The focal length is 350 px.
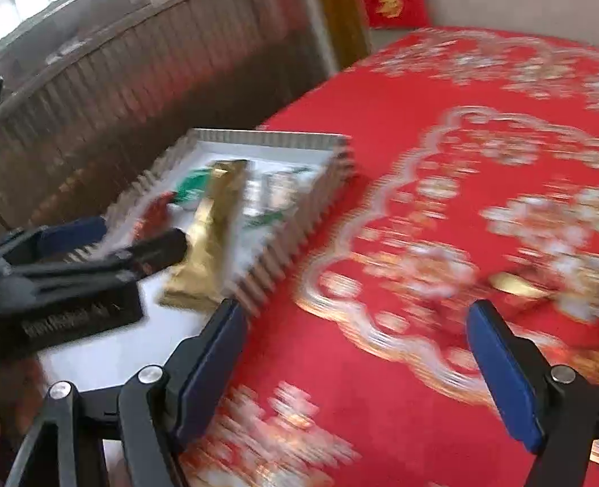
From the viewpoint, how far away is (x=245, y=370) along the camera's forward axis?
21.5 centimetres

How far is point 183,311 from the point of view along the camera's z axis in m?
0.265

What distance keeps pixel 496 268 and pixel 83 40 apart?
1.936ft

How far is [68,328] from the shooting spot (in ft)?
0.345

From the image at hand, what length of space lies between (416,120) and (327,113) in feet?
0.377

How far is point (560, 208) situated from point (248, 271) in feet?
0.747

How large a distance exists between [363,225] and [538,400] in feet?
0.685

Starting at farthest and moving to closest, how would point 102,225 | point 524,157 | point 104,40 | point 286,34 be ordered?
point 286,34
point 104,40
point 524,157
point 102,225

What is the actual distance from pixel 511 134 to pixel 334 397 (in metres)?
0.274

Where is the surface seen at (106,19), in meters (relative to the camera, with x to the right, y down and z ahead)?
(-0.315, -0.324, 0.396)

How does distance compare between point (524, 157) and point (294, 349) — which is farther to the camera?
point (524, 157)

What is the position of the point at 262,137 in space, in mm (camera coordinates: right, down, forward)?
(-40, -107, 343)

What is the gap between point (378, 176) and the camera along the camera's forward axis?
0.296m

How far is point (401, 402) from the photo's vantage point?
0.554 feet

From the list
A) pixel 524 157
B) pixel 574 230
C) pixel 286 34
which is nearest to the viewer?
pixel 574 230

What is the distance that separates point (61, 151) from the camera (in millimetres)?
446

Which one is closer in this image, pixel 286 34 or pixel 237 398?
pixel 237 398

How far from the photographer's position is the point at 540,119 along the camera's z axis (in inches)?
10.73

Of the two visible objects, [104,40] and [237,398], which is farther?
[104,40]

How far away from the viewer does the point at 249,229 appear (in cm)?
28.7

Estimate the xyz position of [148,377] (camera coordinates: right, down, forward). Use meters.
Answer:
(-0.039, 0.034, 0.079)

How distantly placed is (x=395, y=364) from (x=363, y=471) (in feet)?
0.212

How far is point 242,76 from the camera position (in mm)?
609
